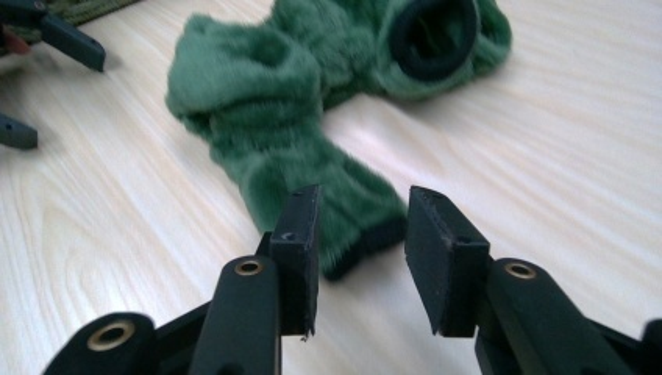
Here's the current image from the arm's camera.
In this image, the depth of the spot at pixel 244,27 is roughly 0.187 m.
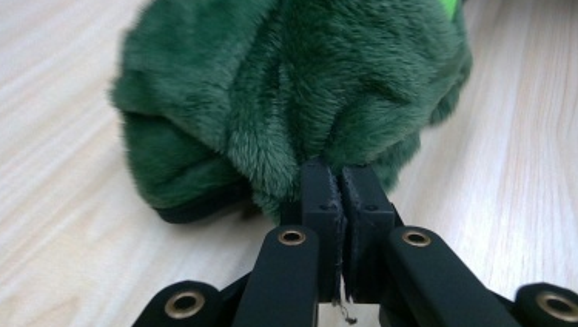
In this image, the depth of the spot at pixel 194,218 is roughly 0.134 m.
